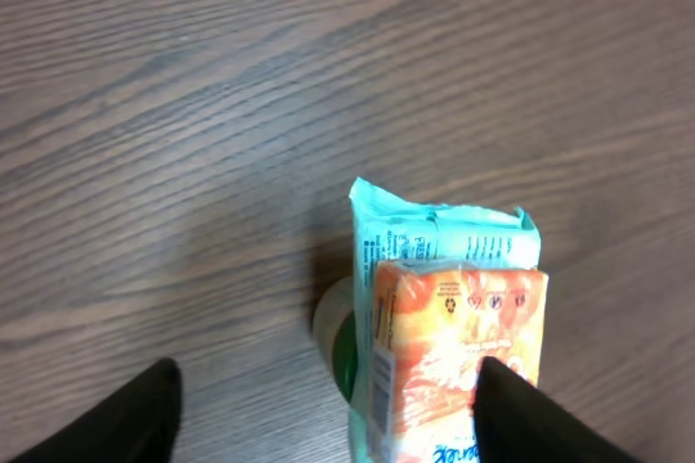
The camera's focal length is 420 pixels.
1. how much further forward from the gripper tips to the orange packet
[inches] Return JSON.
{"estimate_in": 1.4}
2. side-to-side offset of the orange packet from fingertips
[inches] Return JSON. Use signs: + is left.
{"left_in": -1.7}
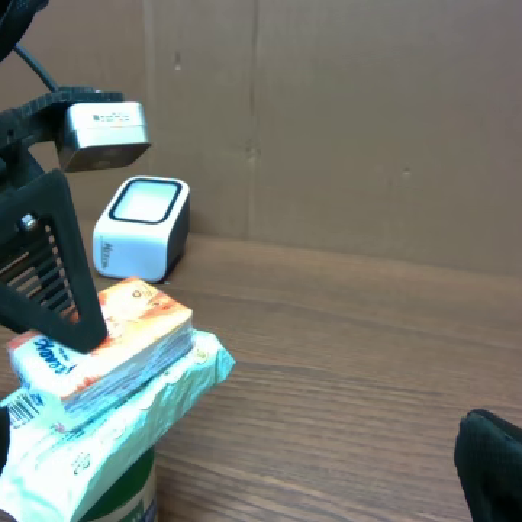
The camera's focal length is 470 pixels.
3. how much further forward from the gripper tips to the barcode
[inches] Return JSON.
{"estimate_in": 3.2}
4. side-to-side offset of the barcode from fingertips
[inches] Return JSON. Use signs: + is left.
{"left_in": 3.5}
